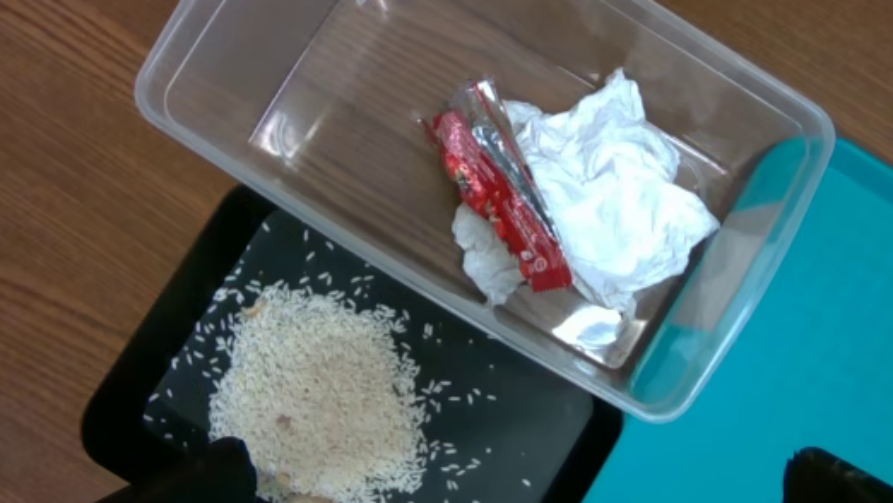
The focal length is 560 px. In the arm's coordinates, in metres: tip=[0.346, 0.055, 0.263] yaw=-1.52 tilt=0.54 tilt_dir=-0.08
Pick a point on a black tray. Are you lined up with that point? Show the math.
Black tray: at (548, 428)
Going straight down, the gripper lands at: (489, 357)
Gap right in the image ≈ 0.039 m
Gap up in the image ≈ -0.046 m
Image right, in the arm's axes = (cos(yaw), sin(yaw)) = (cos(-1.52), sin(-1.52)) = (0.051, -0.999)
Image up, in the arm's axes = (-sin(yaw), cos(yaw)) = (0.999, 0.051)
Move = gap right × image right + gap up × image up = 0.039 × (0.051, -0.999) + (-0.046) × (0.999, 0.051) = (-0.044, -0.041) m
Goal = tip + move = (0.346, 0.055) + (-0.044, -0.041) = (0.302, 0.014) m
Distance to move = √((-0.044)² + (-0.041)²) = 0.060 m
Lined up (within 0.02 m)? 0.060 ≥ 0.02, so no
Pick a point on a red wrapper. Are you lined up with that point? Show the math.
Red wrapper: at (469, 132)
Going straight down, the gripper lands at: (489, 357)
Gap right in the image ≈ -0.014 m
Gap up in the image ≈ 0.132 m
Image right, in the arm's axes = (cos(yaw), sin(yaw)) = (cos(-1.52), sin(-1.52)) = (0.051, -0.999)
Image up, in the arm's axes = (-sin(yaw), cos(yaw)) = (0.999, 0.051)
Move = gap right × image right + gap up × image up = -0.014 × (0.051, -0.999) + 0.132 × (0.999, 0.051) = (0.131, 0.021) m
Goal = tip + move = (0.346, 0.055) + (0.131, 0.021) = (0.477, 0.076) m
Distance to move = √(0.131² + 0.021²) = 0.133 m
Lined up (within 0.02 m)? 0.133 ≥ 0.02, so no
